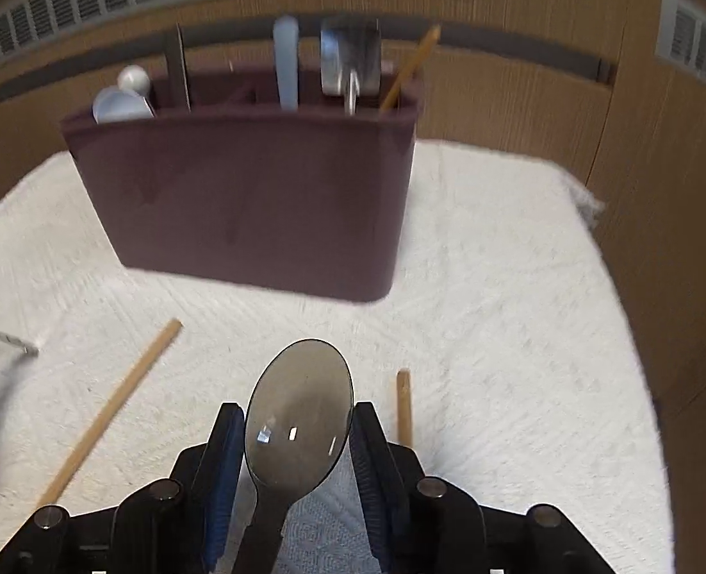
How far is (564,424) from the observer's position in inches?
6.41

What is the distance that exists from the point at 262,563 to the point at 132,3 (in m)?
0.454

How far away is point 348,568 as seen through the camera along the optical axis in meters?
0.119

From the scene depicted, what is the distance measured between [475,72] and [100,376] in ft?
1.218

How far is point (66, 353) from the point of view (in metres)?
0.177

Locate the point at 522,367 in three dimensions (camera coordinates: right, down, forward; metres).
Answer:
(0.087, 0.039, 0.185)

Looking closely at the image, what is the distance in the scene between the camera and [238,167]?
0.161 metres

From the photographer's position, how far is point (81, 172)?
17.4 cm

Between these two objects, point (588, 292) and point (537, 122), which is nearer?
point (588, 292)

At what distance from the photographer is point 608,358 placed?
0.189 meters

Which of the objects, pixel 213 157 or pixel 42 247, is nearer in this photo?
pixel 213 157

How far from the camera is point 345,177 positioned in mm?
159

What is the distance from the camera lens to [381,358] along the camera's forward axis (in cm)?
18.7

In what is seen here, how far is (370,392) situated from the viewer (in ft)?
0.571

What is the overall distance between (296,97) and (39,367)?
0.212 meters

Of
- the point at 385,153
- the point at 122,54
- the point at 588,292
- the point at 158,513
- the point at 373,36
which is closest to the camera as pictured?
the point at 158,513

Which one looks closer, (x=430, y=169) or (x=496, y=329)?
(x=496, y=329)

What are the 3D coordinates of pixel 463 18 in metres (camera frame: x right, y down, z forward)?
(0.105, -0.232, 0.276)

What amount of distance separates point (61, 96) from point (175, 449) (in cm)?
45.4

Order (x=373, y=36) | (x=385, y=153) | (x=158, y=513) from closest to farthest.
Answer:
1. (x=158, y=513)
2. (x=385, y=153)
3. (x=373, y=36)

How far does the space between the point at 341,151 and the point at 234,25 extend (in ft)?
0.864

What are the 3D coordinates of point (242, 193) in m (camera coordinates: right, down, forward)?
(-0.049, -0.043, 0.171)

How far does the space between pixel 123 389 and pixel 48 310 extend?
0.321 ft
